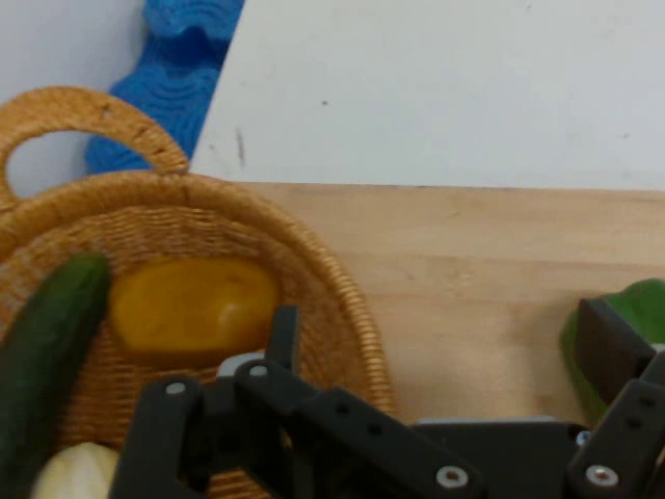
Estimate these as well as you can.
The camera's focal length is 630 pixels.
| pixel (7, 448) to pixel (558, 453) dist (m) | 0.25 |
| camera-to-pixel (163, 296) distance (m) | 0.32 |
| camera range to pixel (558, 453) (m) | 0.11 |
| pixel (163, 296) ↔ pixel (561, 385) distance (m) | 0.20 |
